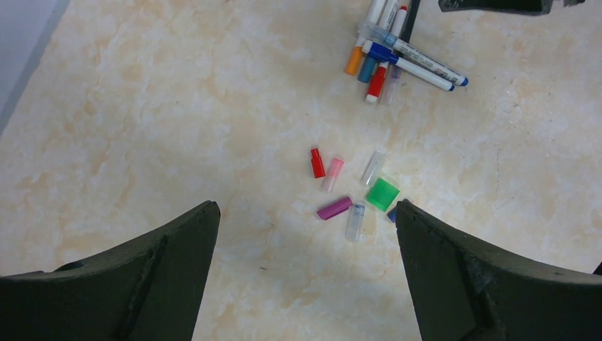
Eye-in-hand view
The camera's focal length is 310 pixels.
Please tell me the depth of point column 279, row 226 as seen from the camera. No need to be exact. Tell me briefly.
Point column 279, row 226 sits 37 cm from the camera.

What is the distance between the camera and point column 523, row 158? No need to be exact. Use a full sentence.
The picture puts point column 523, row 158 at a depth of 34 cm.

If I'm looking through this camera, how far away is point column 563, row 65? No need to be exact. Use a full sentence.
The range from the camera to point column 563, row 65 is 33 cm.

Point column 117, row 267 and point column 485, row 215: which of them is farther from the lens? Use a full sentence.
In this photo, of point column 117, row 267 and point column 485, row 215, the more distant one is point column 485, row 215.

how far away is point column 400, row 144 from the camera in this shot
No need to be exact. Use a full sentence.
Looking through the camera, point column 400, row 144 is about 35 cm away.

